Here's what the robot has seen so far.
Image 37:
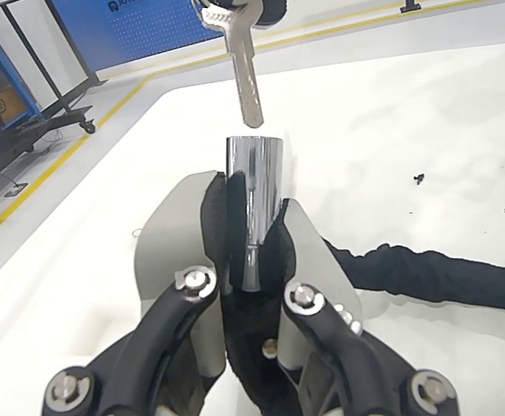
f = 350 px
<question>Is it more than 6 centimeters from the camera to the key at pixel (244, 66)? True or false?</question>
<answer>True</answer>
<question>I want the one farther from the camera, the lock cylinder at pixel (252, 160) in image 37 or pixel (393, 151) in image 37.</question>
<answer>Pixel (393, 151) in image 37</answer>
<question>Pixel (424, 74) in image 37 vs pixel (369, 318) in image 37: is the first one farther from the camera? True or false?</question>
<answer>True</answer>
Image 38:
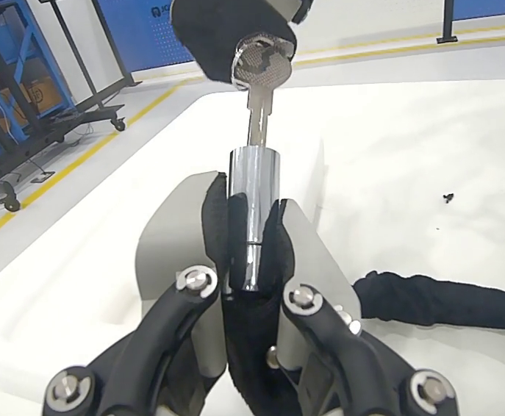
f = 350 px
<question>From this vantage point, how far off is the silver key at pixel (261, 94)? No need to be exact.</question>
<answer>14 centimeters</answer>
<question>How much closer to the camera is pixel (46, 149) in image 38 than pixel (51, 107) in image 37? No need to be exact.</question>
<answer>43 centimeters</answer>
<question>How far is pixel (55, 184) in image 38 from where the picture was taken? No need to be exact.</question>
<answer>201 centimeters</answer>
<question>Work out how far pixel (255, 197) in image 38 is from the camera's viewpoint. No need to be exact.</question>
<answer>12 centimeters</answer>
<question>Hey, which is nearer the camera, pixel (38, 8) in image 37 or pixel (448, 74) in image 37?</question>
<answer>Pixel (448, 74) in image 37</answer>
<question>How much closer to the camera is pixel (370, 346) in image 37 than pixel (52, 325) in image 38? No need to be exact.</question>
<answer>16 centimeters</answer>
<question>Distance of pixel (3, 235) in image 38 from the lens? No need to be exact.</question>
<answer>165 centimeters</answer>
